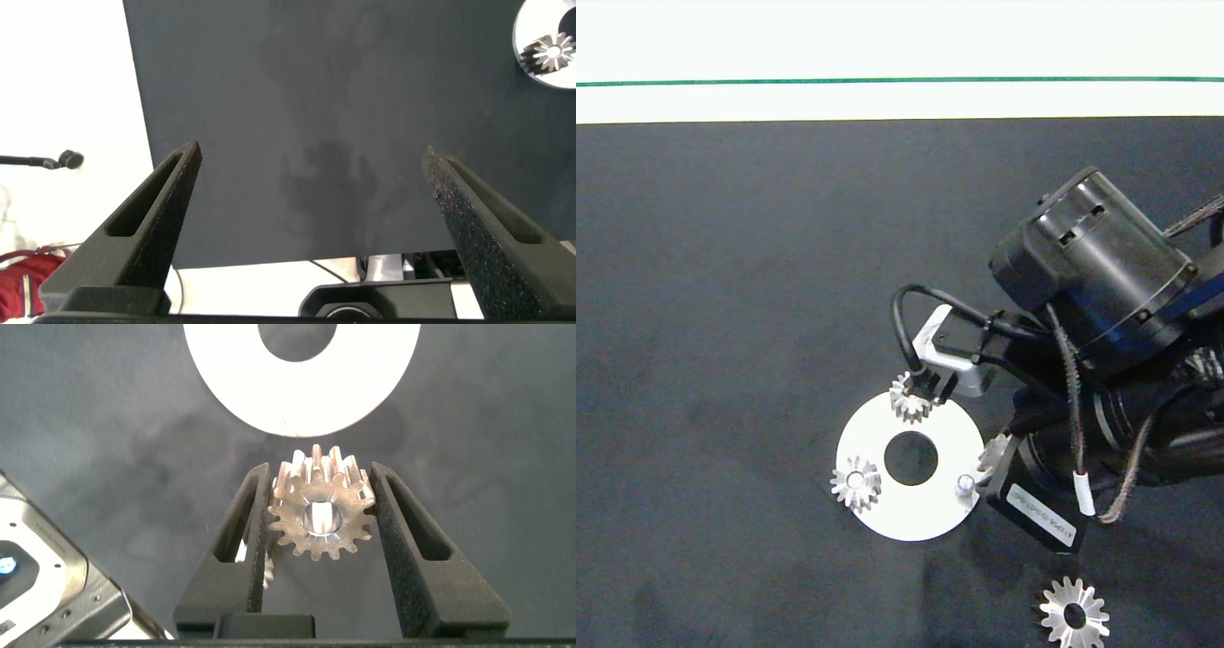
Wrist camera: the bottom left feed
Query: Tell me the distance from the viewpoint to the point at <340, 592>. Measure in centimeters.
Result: 25.4
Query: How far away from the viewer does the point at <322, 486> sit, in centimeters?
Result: 10.2
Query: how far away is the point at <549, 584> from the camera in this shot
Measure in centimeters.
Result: 23.4
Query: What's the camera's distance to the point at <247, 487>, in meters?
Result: 0.103
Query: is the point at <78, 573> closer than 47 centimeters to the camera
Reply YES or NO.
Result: YES
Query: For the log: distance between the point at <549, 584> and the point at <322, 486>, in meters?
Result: 0.251
